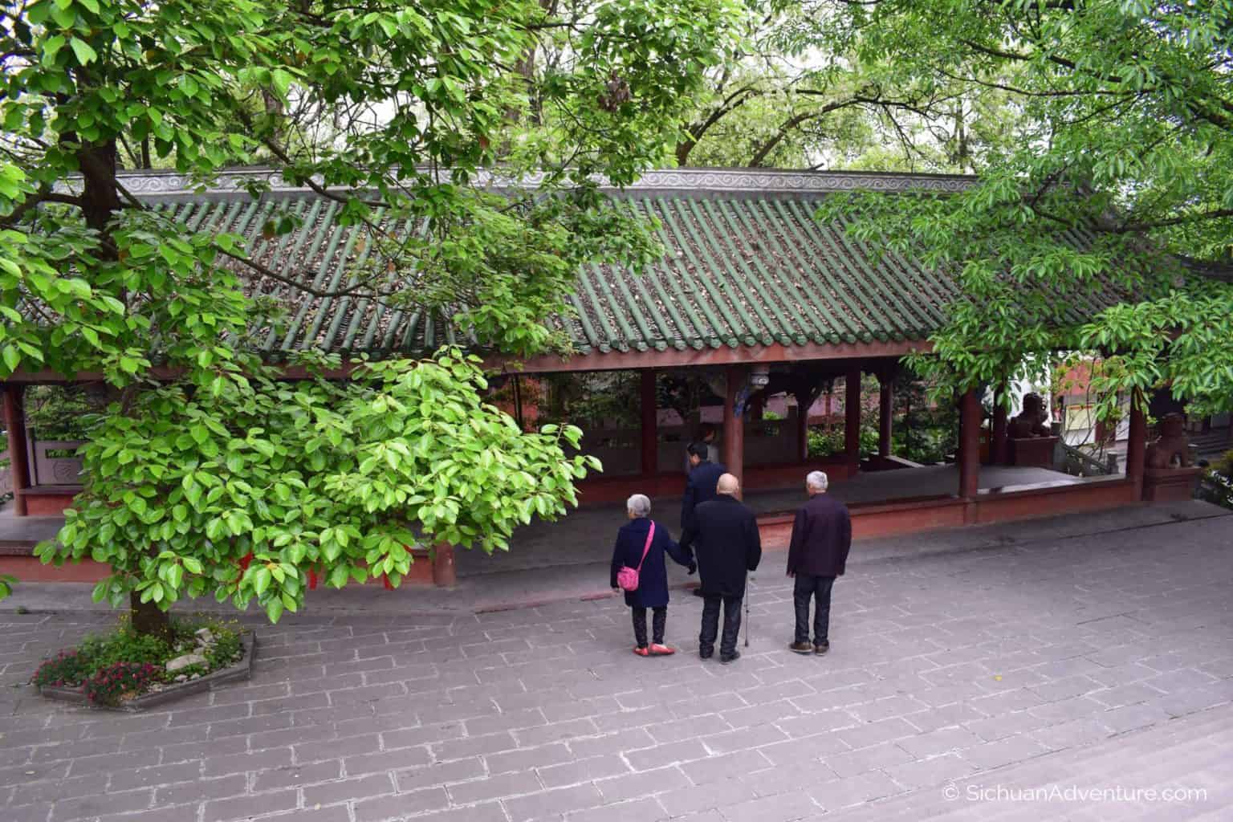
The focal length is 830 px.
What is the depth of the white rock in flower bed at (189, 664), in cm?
639.5
